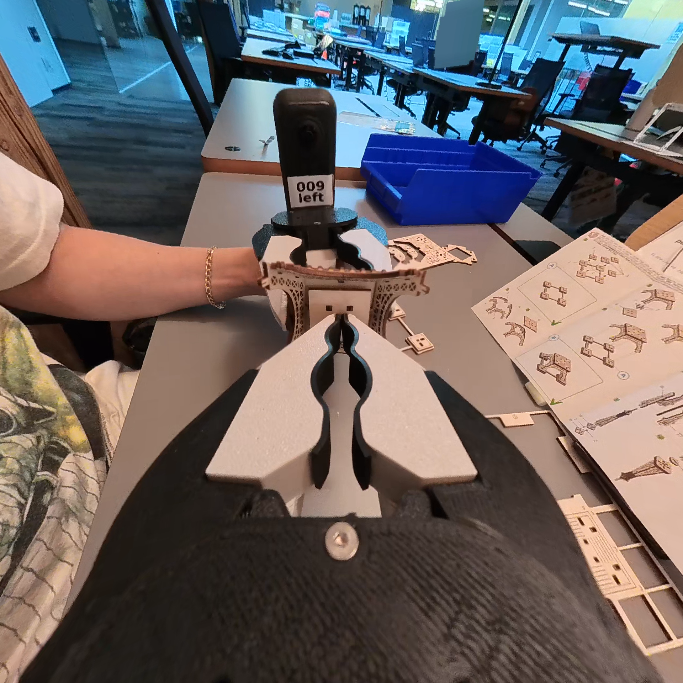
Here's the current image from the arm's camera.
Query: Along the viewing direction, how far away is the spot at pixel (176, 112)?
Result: Depth: 354.2 cm.
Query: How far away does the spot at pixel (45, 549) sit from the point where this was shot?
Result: Around 18.5 cm.
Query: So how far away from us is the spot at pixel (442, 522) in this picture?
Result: 5.2 cm from the camera.
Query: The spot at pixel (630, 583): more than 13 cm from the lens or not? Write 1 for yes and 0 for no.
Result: 1
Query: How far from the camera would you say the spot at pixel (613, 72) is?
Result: Roughly 309.7 cm.
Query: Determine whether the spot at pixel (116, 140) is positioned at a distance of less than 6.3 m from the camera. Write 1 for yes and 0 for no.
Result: 1
